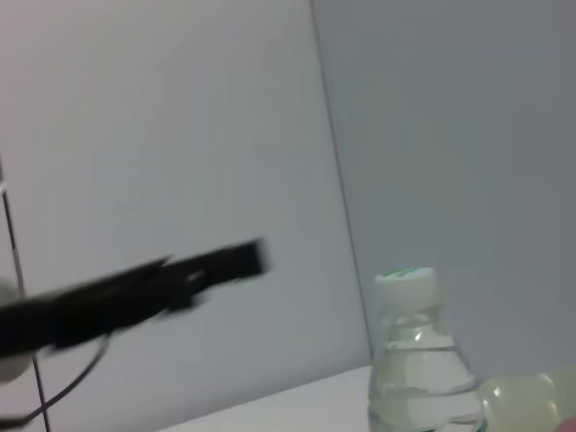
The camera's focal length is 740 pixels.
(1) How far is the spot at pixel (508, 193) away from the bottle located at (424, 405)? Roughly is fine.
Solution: around 0.37 m
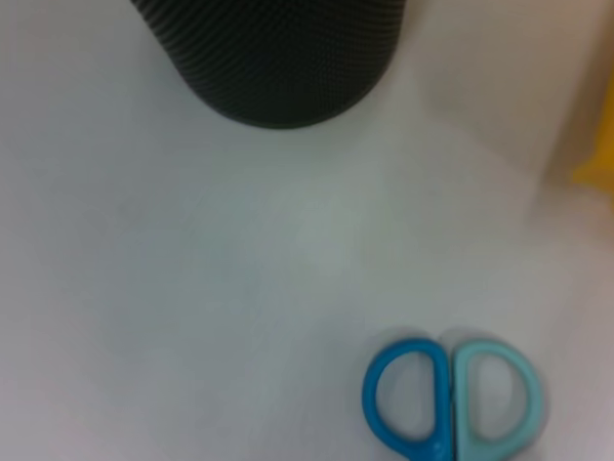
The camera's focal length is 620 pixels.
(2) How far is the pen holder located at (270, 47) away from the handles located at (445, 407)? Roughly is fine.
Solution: around 0.12 m
